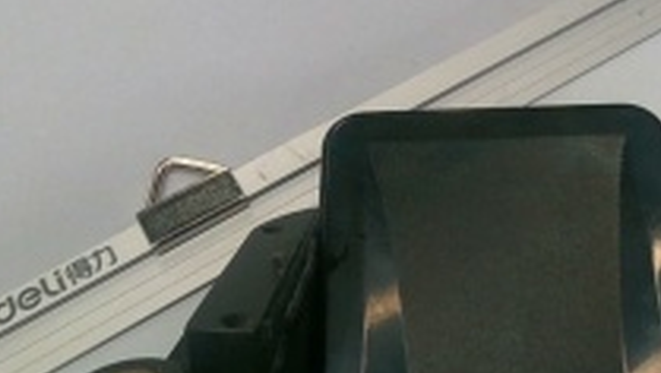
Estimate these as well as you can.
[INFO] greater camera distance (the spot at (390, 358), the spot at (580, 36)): The spot at (580, 36)
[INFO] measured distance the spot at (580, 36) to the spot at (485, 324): 3.4 inches
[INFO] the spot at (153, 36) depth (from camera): 6.7 inches
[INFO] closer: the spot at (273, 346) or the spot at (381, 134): The spot at (273, 346)
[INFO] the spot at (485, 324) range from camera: 3.1 inches
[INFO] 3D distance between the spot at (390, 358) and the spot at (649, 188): 1.7 inches
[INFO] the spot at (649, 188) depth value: 3.5 inches
